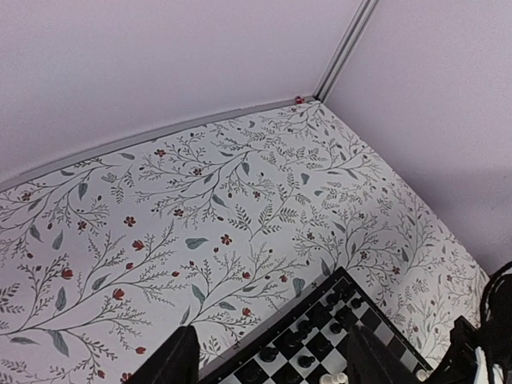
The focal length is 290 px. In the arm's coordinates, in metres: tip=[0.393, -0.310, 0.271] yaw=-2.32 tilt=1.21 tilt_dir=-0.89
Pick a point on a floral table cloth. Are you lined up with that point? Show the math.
Floral table cloth: pixel (201, 227)
Going straight down, the gripper lands at: (191, 383)
Error right in the picture ≈ -0.014 m (measured parallel to the ground, though from here the point appears right of the landing spot)
Error up in the picture ≈ 0.216 m
Picture right, in the arm's axes = (cos(yaw), sin(yaw)) = (cos(-2.32), sin(-2.32)) = (-0.681, -0.732)
Picture up, in the arm's axes = (-sin(yaw), cos(yaw)) = (0.732, -0.681)
Move = error right × picture right + error up × picture up = -0.014 × (-0.681, -0.732) + 0.216 × (0.732, -0.681) = (0.168, -0.137) m
New position = tip + move = (0.393, -0.310) + (0.168, -0.137) = (0.561, -0.447) m
Length of the move = √(0.168² + (-0.137)²) = 0.217 m
Lined up (within 0.02 m)? 0.217 ≥ 0.02, so no
